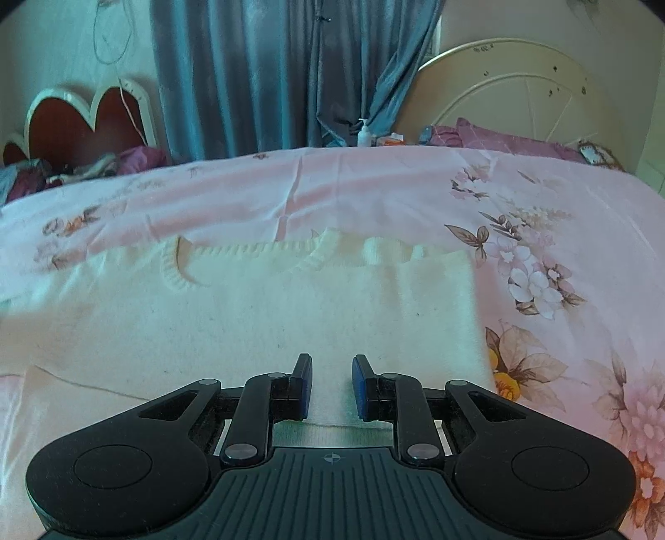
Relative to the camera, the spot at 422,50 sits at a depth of 106.4 cm.
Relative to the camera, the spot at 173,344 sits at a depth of 20.5 cm.
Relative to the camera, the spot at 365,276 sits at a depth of 25.2 cm.
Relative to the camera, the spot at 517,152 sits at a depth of 121.1 cm.
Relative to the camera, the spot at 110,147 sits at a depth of 126.9 cm.
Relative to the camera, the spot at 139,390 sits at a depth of 17.6 cm.
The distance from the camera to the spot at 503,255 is 28.2 cm.
